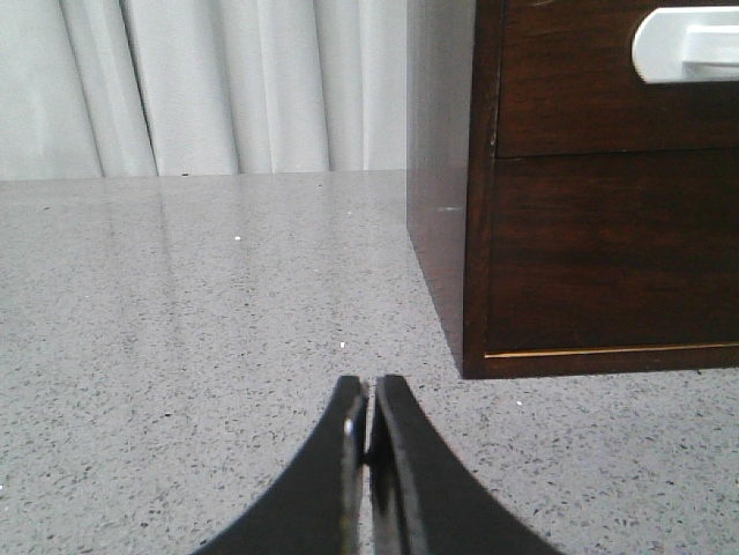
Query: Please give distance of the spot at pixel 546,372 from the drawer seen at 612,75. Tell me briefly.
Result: They're about 0.149 m apart.
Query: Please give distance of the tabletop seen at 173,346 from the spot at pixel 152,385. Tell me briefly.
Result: They're about 0.041 m apart.
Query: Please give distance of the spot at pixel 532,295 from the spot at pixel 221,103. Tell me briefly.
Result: They're about 0.563 m apart.
